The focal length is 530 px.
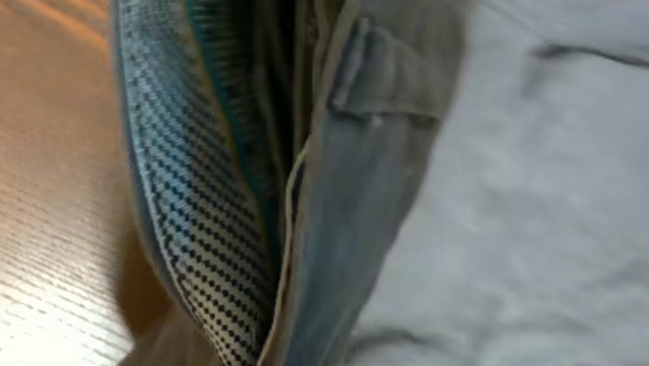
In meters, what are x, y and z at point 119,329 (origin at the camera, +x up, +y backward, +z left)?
(-0.076, -0.260, 0.106)

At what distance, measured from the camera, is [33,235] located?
9.67 inches

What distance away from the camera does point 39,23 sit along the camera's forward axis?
0.24 metres

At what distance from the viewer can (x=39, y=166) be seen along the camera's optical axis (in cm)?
24.6

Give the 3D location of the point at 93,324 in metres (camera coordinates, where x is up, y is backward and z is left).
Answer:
(-0.073, -0.256, 0.118)

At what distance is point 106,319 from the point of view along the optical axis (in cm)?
25.8

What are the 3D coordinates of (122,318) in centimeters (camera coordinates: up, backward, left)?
(-7.0, -26.0, 10.4)

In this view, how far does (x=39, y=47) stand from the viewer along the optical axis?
244 mm

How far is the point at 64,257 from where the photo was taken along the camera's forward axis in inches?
9.86

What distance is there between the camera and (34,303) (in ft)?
0.81

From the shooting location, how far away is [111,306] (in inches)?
10.16

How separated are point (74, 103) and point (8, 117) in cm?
3.1

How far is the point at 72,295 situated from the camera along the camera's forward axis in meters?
0.25

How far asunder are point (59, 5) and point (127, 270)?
0.444ft
